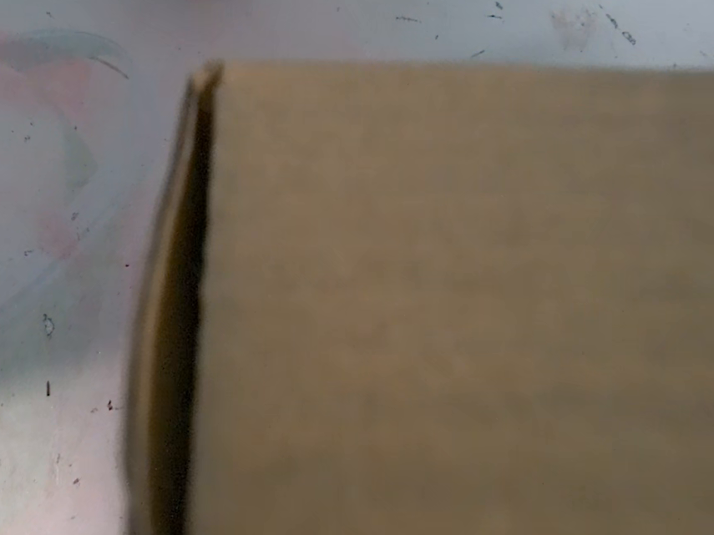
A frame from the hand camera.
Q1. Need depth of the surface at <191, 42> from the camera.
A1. 24.2 cm.

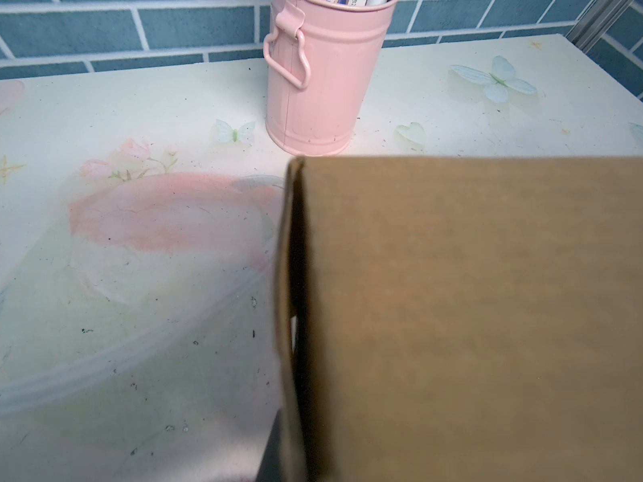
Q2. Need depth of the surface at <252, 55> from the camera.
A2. 35.2 cm.

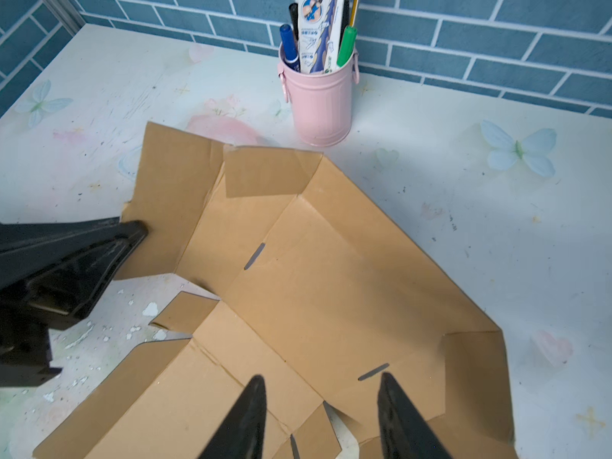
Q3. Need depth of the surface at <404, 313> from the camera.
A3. 19.3 cm.

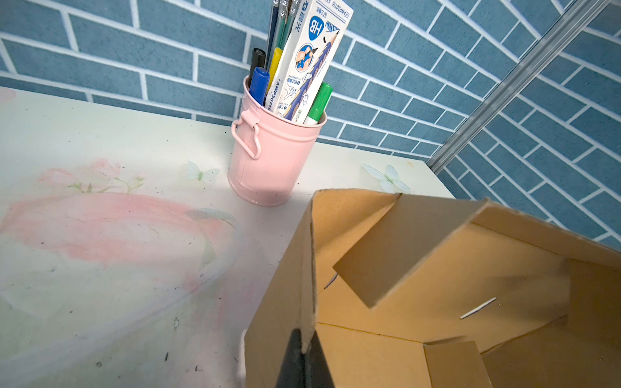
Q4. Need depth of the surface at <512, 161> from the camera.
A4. 52.3 cm.

